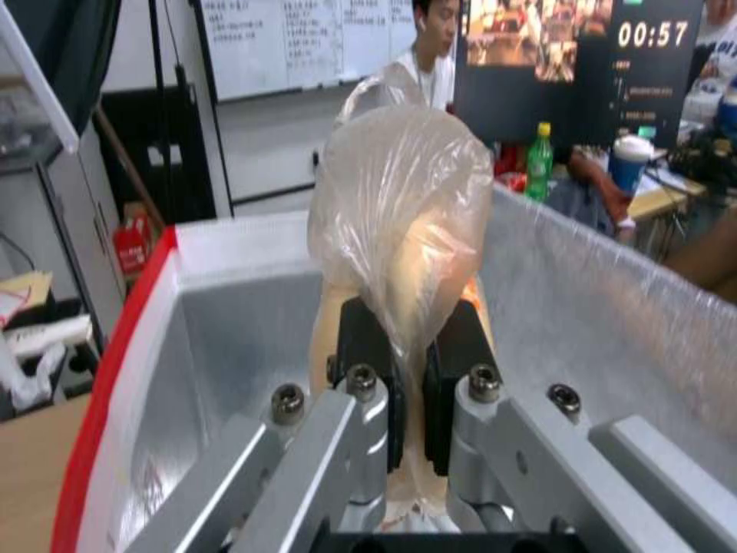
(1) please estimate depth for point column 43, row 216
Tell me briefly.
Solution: Maybe 1.34 meters.
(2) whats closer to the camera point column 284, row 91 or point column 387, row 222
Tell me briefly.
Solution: Closer: point column 387, row 222
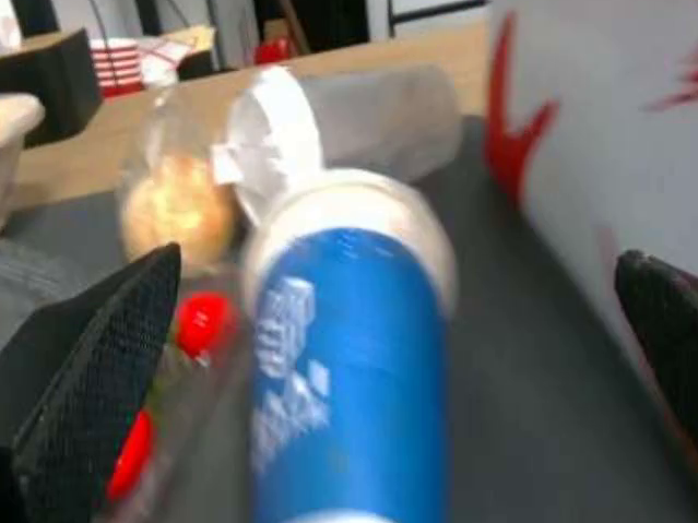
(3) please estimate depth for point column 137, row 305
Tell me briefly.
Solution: Maybe 0.10 meters.
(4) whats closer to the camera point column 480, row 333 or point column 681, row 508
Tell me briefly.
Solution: Closer: point column 681, row 508
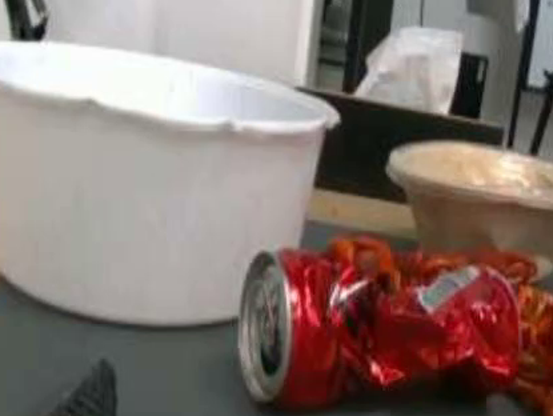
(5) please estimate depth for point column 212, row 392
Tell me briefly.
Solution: Maybe 0.29 meters.
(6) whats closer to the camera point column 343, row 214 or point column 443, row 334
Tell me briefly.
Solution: Closer: point column 443, row 334
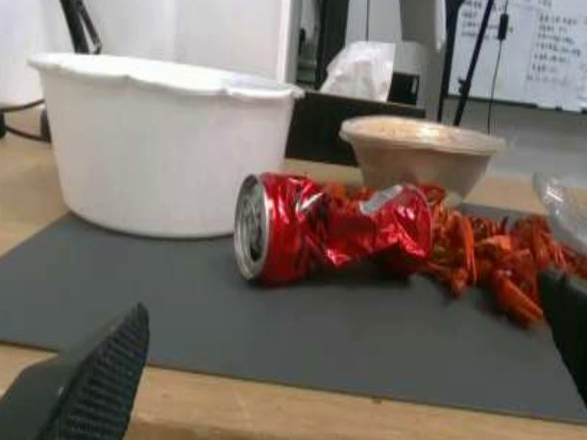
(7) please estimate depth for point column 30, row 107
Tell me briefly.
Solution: Maybe 0.69 meters.
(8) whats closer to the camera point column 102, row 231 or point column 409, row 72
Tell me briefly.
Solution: Closer: point column 102, row 231
